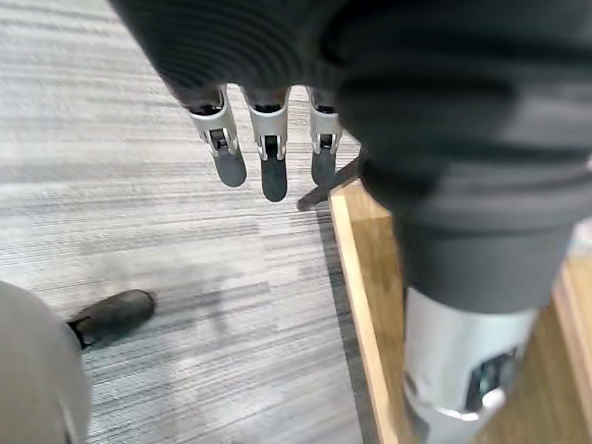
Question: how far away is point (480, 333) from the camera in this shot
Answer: approx. 6.8 cm

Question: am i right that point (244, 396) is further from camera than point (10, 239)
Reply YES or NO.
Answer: YES

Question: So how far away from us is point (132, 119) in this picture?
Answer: approx. 54.9 cm

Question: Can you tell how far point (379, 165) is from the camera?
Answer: approx. 6.3 cm

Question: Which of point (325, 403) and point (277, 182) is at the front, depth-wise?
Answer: point (277, 182)

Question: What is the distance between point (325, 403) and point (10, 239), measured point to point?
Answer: approx. 59.3 cm

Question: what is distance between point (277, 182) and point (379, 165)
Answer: approx. 11.0 cm

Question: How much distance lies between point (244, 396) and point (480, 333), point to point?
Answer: approx. 55.9 cm

